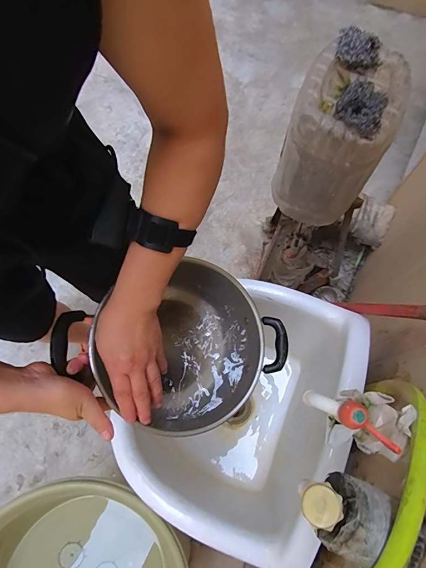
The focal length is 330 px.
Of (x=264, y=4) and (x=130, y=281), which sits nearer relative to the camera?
(x=130, y=281)

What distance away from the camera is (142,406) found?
1.400ft

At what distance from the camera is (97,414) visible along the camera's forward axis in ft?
1.300

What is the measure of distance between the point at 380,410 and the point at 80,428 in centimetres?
97.2

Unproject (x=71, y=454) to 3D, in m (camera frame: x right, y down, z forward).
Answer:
(-0.437, 0.534, 1.036)

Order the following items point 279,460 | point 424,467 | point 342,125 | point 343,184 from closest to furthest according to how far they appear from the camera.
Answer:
point 424,467 → point 342,125 → point 343,184 → point 279,460

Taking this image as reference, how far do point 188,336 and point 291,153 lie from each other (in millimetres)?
390

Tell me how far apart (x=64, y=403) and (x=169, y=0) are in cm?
36.8

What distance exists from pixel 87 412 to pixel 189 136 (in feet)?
1.042

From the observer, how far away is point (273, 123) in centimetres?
144.8

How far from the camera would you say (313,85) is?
56.5cm

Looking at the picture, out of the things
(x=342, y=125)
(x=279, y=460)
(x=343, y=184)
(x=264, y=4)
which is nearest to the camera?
(x=342, y=125)

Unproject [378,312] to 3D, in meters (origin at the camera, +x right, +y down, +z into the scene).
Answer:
(0.302, 0.053, 0.587)

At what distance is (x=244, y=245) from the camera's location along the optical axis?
1.264 metres

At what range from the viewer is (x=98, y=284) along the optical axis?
0.654 m

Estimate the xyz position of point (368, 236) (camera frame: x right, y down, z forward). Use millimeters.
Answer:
(516, -155, 1086)

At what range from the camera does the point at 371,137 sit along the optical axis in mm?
528

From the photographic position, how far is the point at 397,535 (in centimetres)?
28.5

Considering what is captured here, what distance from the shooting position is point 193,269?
1.975ft

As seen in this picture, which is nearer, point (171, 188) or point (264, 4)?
point (171, 188)

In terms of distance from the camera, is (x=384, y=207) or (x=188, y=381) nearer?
(x=188, y=381)

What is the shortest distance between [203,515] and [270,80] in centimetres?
165.4

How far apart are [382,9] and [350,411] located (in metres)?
2.100
